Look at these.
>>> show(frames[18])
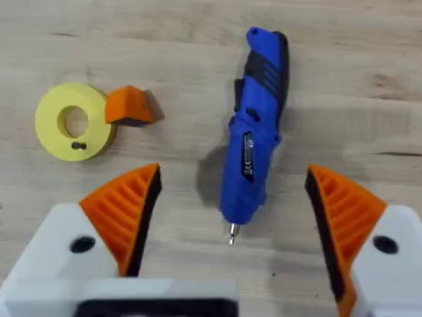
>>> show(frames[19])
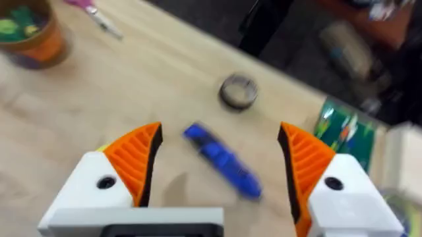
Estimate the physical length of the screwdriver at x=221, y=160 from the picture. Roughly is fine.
21 centimeters
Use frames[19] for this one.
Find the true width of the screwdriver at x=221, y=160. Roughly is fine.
5 centimeters
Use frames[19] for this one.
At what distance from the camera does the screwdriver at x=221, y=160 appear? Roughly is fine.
50 centimeters
